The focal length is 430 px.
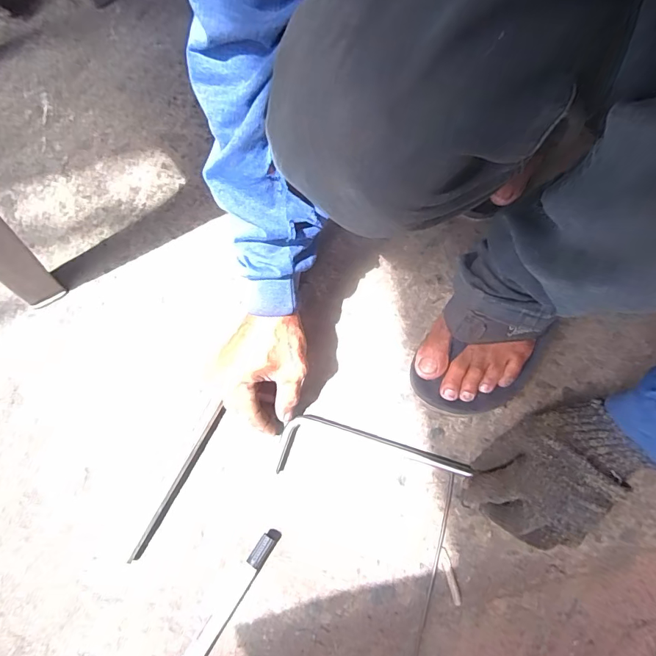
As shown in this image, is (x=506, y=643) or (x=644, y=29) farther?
(x=506, y=643)

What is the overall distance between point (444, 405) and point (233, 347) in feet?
0.701

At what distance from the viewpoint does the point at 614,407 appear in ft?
1.126

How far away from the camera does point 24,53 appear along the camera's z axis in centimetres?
62.4

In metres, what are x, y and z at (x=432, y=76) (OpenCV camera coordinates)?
(0.045, -0.110, 0.195)

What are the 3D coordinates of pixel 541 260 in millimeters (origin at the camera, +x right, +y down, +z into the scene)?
(156, -49, 323)

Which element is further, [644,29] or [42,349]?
[42,349]

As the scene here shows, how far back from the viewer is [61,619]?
0.367 metres

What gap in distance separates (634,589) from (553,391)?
187mm

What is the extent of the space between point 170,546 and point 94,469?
11.2cm

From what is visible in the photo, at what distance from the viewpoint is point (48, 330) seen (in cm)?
47.3

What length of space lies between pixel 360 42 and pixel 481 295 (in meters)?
0.269

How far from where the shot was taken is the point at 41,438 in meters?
0.428

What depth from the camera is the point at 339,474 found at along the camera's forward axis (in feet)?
1.401

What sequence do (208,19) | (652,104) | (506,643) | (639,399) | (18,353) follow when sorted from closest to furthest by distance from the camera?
(652,104) → (208,19) → (639,399) → (506,643) → (18,353)

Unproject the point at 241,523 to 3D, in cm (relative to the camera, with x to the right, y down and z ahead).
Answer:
(-8.5, 19.2, 40.5)

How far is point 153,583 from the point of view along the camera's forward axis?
1.248ft

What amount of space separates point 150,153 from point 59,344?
0.276 metres

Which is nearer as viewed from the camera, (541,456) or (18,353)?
(541,456)

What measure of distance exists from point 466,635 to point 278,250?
1.253 ft

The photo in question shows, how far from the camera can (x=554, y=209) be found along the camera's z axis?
0.304m

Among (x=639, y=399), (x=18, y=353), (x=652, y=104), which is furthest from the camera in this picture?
(x=18, y=353)

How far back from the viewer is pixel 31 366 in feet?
1.503
